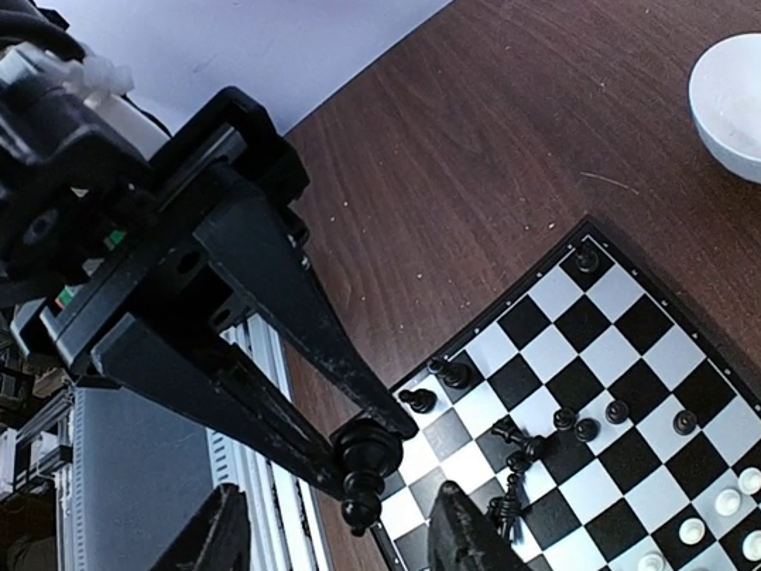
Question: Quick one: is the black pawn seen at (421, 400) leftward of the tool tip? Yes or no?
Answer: no

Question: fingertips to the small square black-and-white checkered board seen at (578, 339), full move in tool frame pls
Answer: 0.169 m right, 0.089 m down and 0.183 m forward

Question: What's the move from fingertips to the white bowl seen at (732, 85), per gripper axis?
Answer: 0.295 m right, 0.095 m up and 0.218 m forward

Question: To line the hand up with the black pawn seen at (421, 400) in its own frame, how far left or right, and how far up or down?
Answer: 0.067 m right and 0.155 m down

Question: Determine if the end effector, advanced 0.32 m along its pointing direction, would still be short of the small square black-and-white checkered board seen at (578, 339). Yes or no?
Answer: no

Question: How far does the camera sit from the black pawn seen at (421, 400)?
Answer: about 0.343 m

